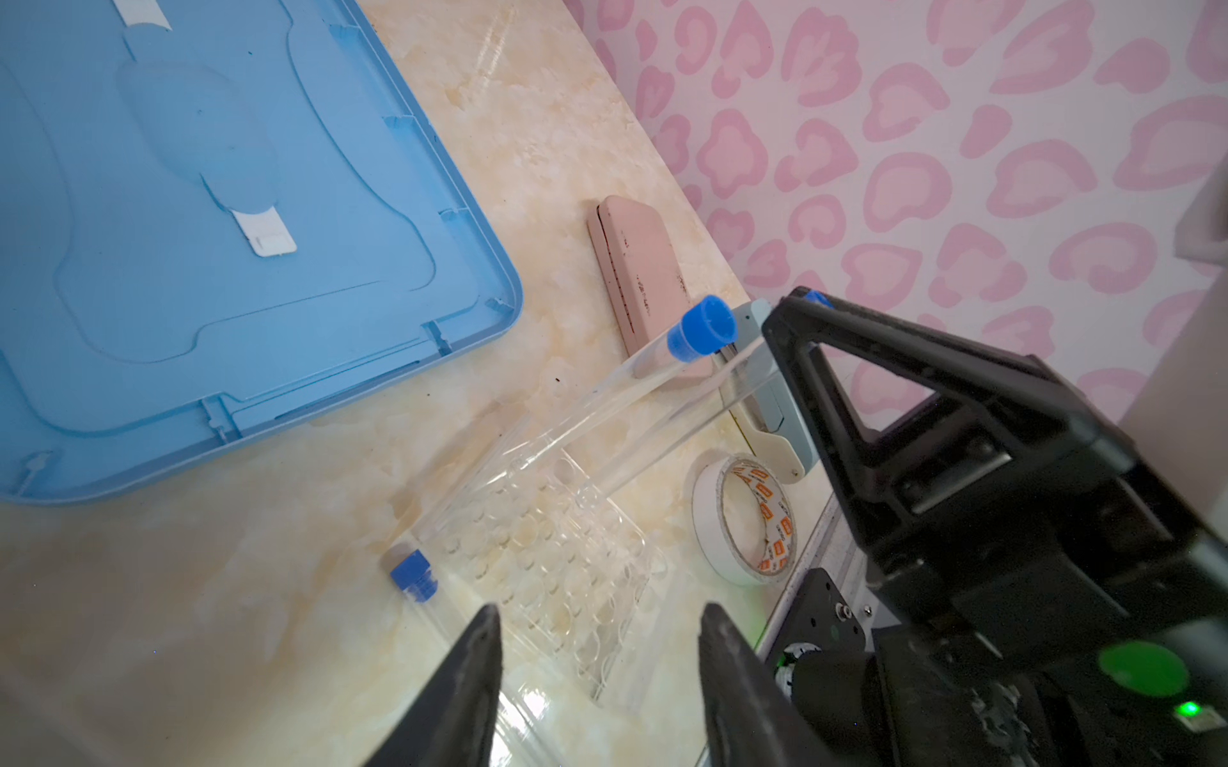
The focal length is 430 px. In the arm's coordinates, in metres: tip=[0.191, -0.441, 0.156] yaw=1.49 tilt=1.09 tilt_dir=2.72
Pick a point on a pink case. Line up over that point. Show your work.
Pink case: pixel (650, 299)
Spot straight below the gripper: (420, 642)
Gap right in the image ≈ 0.123 m
Gap up in the image ≈ 0.222 m
Image right, in the arm's axes = (cos(yaw), sin(yaw)) = (cos(1.49), sin(1.49)) = (0.081, 0.997)
Image up, in the arm's axes = (-sin(yaw), cos(yaw)) = (-0.997, 0.081)
Move = gap right × image right + gap up × image up = 0.123 × (0.081, 0.997) + 0.222 × (-0.997, 0.081) = (-0.211, 0.141) m
Goal = tip + move = (0.191, -0.441) + (-0.211, 0.141) = (-0.020, -0.300) m
Distance to move = √((-0.211)² + 0.141²) = 0.254 m
Lined up to begin with (within 0.02 m)? 0.254 ≥ 0.02, so no
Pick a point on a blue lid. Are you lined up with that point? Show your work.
Blue lid: pixel (253, 254)
Spot straight below the gripper: (420, 642)
Gap right in the image ≈ -0.116 m
Gap up in the image ≈ 0.160 m
Image right, in the arm's axes = (cos(yaw), sin(yaw)) = (cos(1.49), sin(1.49)) = (0.081, 0.997)
Image up, in the arm's axes = (-sin(yaw), cos(yaw)) = (-0.997, 0.081)
Move = gap right × image right + gap up × image up = -0.116 × (0.081, 0.997) + 0.160 × (-0.997, 0.081) = (-0.169, -0.103) m
Goal = tip + move = (0.191, -0.441) + (-0.169, -0.103) = (0.022, -0.544) m
Distance to move = √((-0.169)² + (-0.103)²) = 0.198 m
Lined up (within 0.02 m)? 0.198 ≥ 0.02, so no
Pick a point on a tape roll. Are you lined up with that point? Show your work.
Tape roll: pixel (744, 470)
Spot straight below the gripper: (420, 642)
Gap right in the image ≈ 0.233 m
Gap up in the image ≈ 0.116 m
Image right, in the arm's axes = (cos(yaw), sin(yaw)) = (cos(1.49), sin(1.49)) = (0.081, 0.997)
Image up, in the arm's axes = (-sin(yaw), cos(yaw)) = (-0.997, 0.081)
Move = gap right × image right + gap up × image up = 0.233 × (0.081, 0.997) + 0.116 × (-0.997, 0.081) = (-0.097, 0.242) m
Goal = tip + move = (0.191, -0.441) + (-0.097, 0.242) = (0.094, -0.199) m
Distance to move = √((-0.097)² + 0.242²) = 0.261 m
Lined up (within 0.02 m)? 0.261 ≥ 0.02, so no
